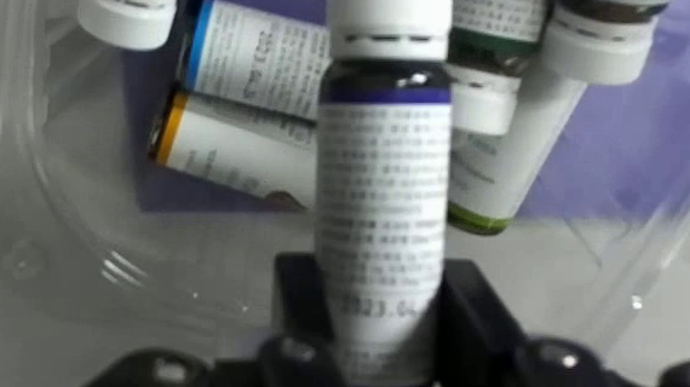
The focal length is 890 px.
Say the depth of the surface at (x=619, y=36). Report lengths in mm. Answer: 202 mm
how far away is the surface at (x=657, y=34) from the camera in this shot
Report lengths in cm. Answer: 24.7 cm
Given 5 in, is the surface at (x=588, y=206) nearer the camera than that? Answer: No
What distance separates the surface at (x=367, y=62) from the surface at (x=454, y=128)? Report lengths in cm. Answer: 6.4 cm
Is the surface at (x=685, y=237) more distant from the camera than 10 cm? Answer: Yes
